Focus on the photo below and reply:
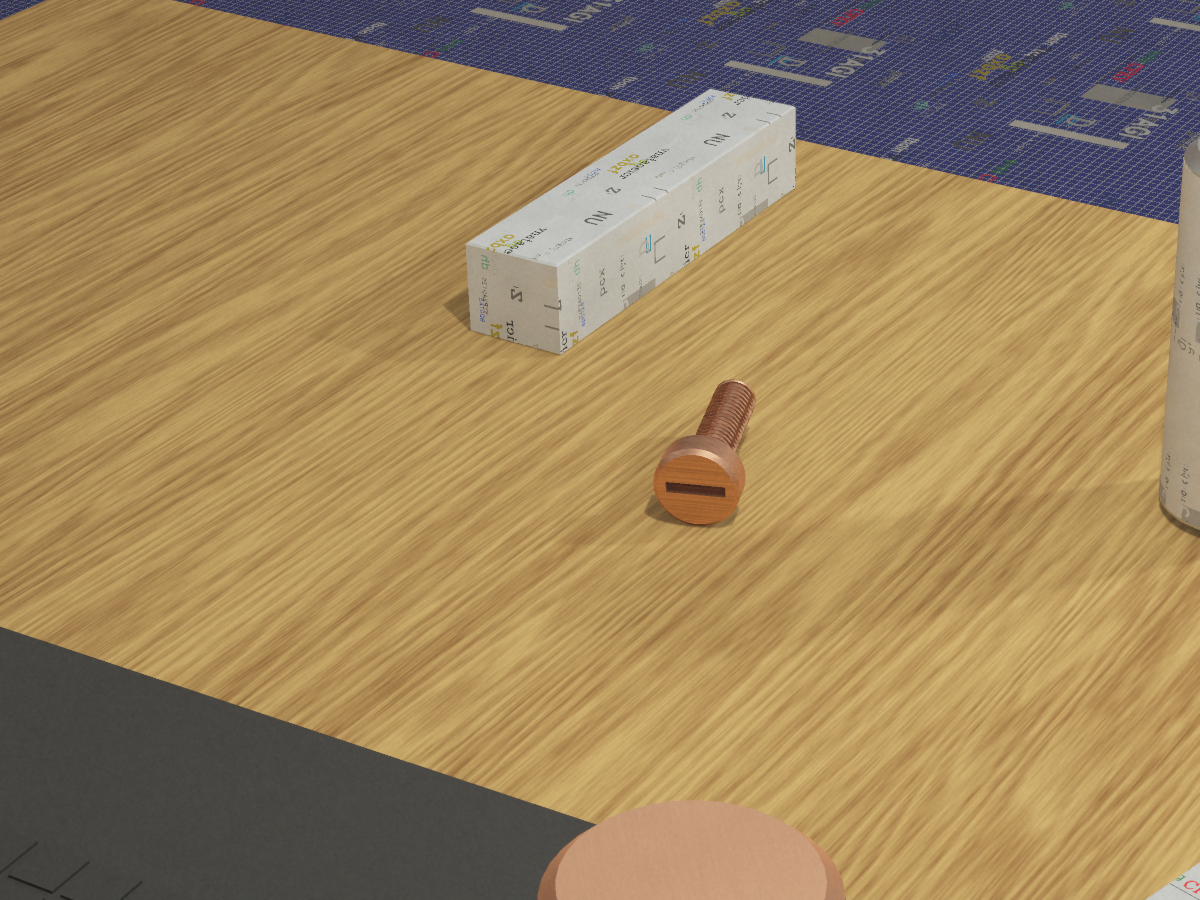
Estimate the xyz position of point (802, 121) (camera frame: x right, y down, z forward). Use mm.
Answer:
(220, -357, 3061)

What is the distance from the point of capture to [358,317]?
1.122 m

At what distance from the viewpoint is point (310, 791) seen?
822mm

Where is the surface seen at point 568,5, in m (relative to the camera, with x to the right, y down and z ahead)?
(-0.038, -0.537, 3.404)

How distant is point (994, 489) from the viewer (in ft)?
3.235

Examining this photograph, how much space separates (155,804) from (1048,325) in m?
0.439

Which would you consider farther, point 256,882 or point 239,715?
point 239,715

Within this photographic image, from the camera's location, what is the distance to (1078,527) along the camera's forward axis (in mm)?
962

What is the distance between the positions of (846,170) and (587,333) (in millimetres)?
192

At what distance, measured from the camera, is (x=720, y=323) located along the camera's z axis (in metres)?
1.107

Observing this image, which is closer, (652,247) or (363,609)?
(363,609)

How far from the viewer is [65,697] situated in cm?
86.9

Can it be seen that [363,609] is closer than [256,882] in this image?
No

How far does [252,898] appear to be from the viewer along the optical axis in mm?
778

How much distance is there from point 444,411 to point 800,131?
2.032 m

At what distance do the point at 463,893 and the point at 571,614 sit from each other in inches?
6.46

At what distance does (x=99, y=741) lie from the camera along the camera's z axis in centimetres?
84.7
